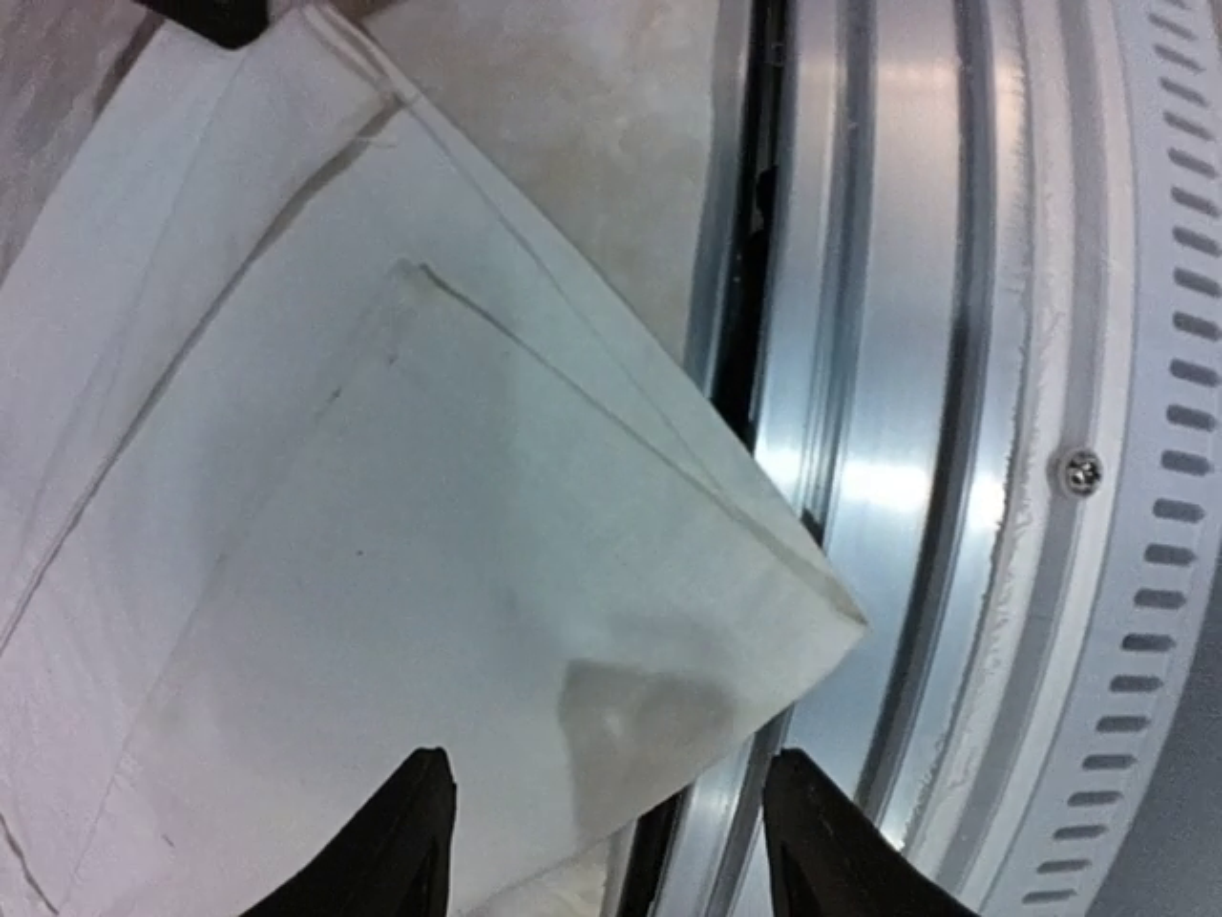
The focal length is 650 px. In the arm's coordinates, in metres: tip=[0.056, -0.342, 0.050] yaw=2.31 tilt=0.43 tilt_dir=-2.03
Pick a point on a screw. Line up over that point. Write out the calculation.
Screw: at (1079, 467)
Going straight down, the gripper lands at: (643, 677)
Offset right in the image ≈ 0.099 m
Offset up in the image ≈ 0.048 m
Image right, in the arm's axes = (cos(yaw), sin(yaw)) = (cos(2.31), sin(2.31)) = (-0.674, 0.739)
Image up, in the arm's axes = (-sin(yaw), cos(yaw)) = (-0.739, -0.674)
Move = offset right · image right + offset up · image up = 0.099 · (-0.674, 0.739) + 0.048 · (-0.739, -0.674) = (-0.102, 0.041) m
Goal = tip + move = (0.056, -0.342) + (-0.102, 0.041) = (-0.046, -0.301) m
Distance to move = √((-0.102)² + 0.041²) = 0.110 m
Lined up before the move (within 0.02 m)? 0.110 ≥ 0.02, so no
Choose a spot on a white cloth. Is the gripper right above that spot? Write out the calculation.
White cloth: at (363, 488)
Going straight down, the gripper lands at: (643, 677)
Offset right in the image ≈ -0.069 m
Offset up in the image ≈ 0.041 m
Image right, in the arm's axes = (cos(yaw), sin(yaw)) = (cos(2.31), sin(2.31)) = (-0.674, 0.739)
Image up, in the arm's axes = (-sin(yaw), cos(yaw)) = (-0.739, -0.674)
Move = offset right · image right + offset up · image up = -0.069 · (-0.674, 0.739) + 0.041 · (-0.739, -0.674) = (0.016, -0.079) m
Goal = tip + move = (0.056, -0.342) + (0.016, -0.079) = (0.072, -0.421) m
Distance to move = √(0.016² + (-0.079)²) = 0.081 m
Lined up (within 0.02 m)? 0.081 ≥ 0.02, so no
